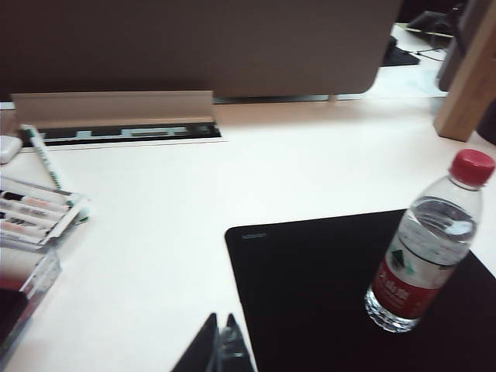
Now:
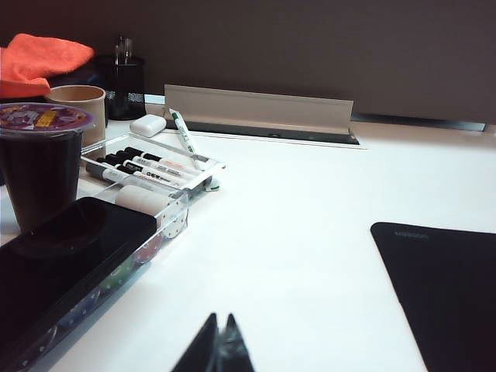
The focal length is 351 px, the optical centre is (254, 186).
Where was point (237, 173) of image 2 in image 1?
[106, 195]
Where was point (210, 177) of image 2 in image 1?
[76, 215]
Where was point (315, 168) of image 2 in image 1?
[180, 173]
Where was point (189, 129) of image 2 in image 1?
[49, 145]
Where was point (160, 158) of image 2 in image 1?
[21, 196]
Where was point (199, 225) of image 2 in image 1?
[73, 266]
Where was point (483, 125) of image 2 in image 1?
[326, 96]
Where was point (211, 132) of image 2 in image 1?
[74, 143]
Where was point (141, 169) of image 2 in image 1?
[3, 215]
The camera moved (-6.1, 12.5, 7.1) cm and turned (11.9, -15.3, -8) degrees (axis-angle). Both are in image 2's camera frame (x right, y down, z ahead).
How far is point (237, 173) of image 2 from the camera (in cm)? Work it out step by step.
Same point in image 1: (106, 195)
Lens distortion: small
With the camera's turn undone = (106, 195) rotated by (-11.9, 15.3, 8) degrees = (201, 253)
Parallax in y = 253 - 173 = 80 px
Pixels from centre = 253 - 186 = 67 px
Depth = (focal length * move down - pixels from centre * move ahead) / parallax = (351 * 12.5 - 67 * 7.1) / 80 = (4387.5 - 475.7) / 80 = 3911.8 / 80 = 48.9 cm
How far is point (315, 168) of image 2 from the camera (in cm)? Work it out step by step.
Same point in image 1: (180, 173)
Lens distortion: small
With the camera's turn undone = (180, 173) rotated by (-11.9, 15.3, 8) degrees = (272, 243)
Parallax in y = 243 - 168 = 75 px
Pixels from centre = 243 - 186 = 57 px
Depth = (focal length * move down - pixels from centre * move ahead) / parallax = (351 * 12.5 - 57 * 7.1) / 75 = (4387.5 - 404.7) / 75 = 3982.8 / 75 = 53.1 cm
